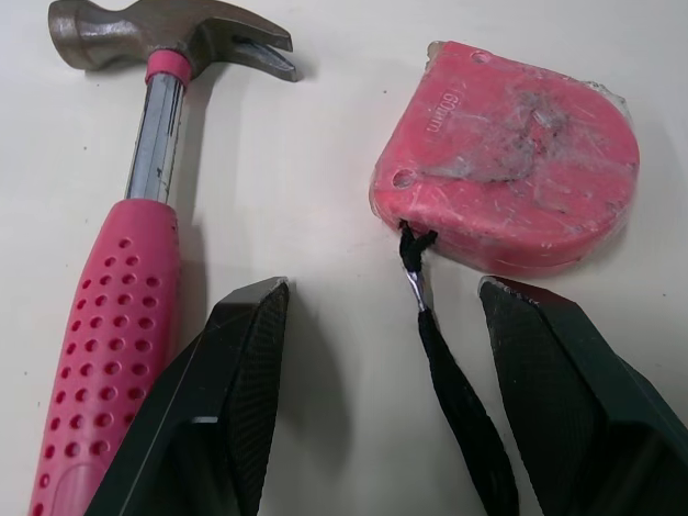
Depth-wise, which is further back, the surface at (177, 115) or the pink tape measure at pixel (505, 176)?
The surface at (177, 115) lies farther out.
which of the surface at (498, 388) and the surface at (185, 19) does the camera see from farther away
The surface at (185, 19) is deeper.
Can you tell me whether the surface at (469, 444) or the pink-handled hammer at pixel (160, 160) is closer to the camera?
Looks like the surface at (469, 444).
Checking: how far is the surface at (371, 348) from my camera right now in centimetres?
Approximately 9.6 centimeters.
